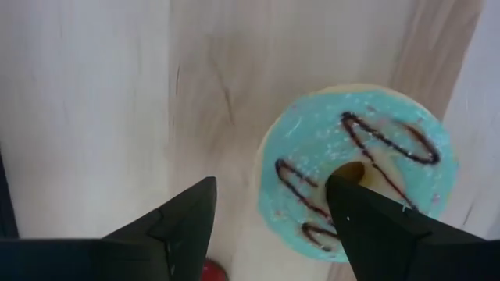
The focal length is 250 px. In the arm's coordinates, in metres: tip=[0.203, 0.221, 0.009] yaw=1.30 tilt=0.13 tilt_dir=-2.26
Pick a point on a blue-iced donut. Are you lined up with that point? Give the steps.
Blue-iced donut: pixel (355, 168)
Going straight down, the gripper lands at: (275, 186)
Error right in the picture ≈ 0.034 m
Error up in the picture ≈ 0.009 m
Picture right, in the arm's axes = (cos(yaw), sin(yaw)) = (cos(1.30), sin(1.30)) = (0.267, 0.964)
Picture up, in the arm's axes = (-sin(yaw), cos(yaw)) = (-0.964, 0.267)
Move = error right × picture right + error up × picture up = 0.034 × (0.267, 0.964) + 0.009 × (-0.964, 0.267) = (0.000, 0.035) m
Target = tip + move = (0.203, 0.221) + (0.000, 0.035) = (0.203, 0.256) m
Length of the move = √(0.000² + 0.035²) = 0.035 m
Lined up (within 0.02 m)? 0.035 ≥ 0.02, so no
